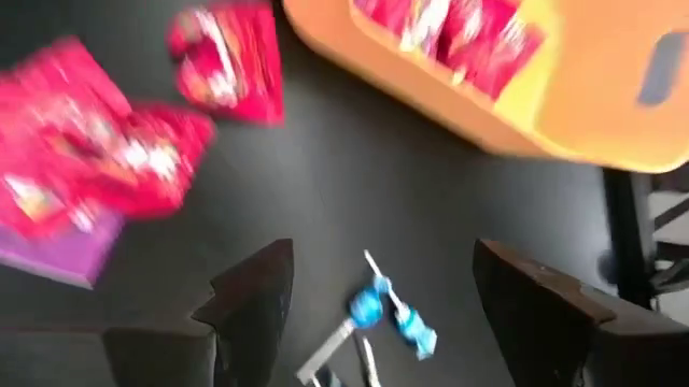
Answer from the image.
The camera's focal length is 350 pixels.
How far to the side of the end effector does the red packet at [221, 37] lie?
83 millimeters to the left.
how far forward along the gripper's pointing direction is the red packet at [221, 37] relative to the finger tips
Approx. 118 millimeters.
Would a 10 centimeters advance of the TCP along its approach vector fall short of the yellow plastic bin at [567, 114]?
Yes.
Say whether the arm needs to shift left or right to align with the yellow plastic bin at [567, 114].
Right.
